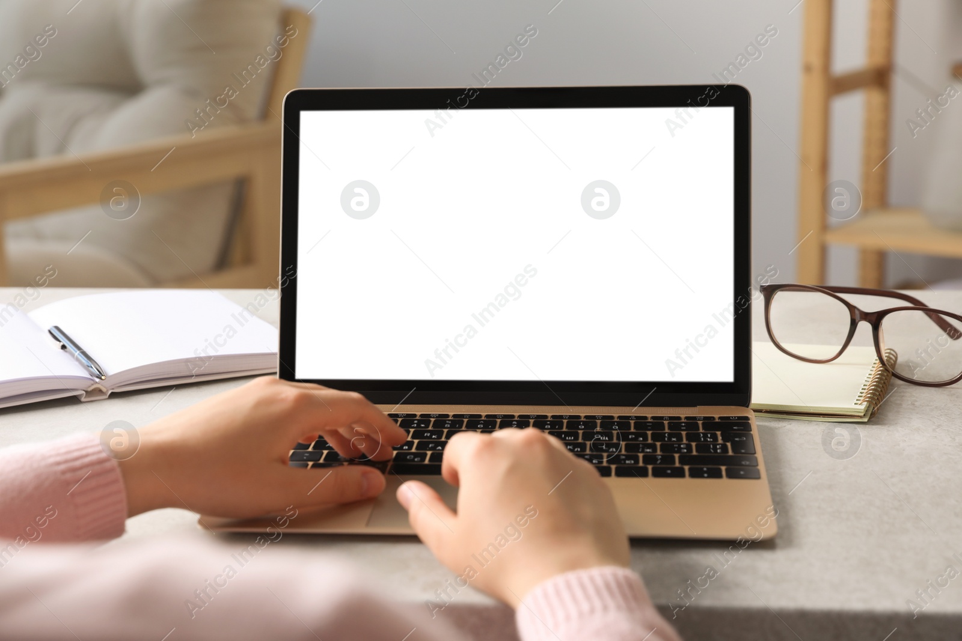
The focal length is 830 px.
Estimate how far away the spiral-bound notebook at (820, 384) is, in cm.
69.2
